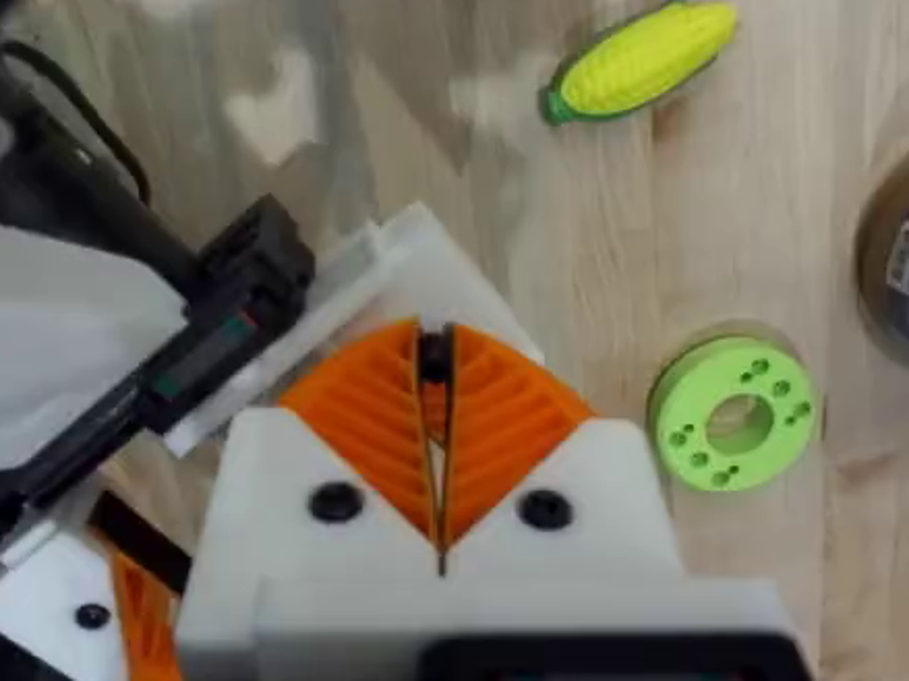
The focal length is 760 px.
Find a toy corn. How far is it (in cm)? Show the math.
Location: (638, 58)
Edges: (542, 109), (734, 13)
Apparent size = sqrt((734 - 542)^2 + (109 - 13)^2) = 215 px
Physical size ≈ 9.2 cm
Distance from the camera = focal length * physical size / apparent size = 760 * 9.2 / 215 = 32.5 cm
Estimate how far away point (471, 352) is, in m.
0.183
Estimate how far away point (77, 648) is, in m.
0.228
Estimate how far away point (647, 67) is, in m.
0.326
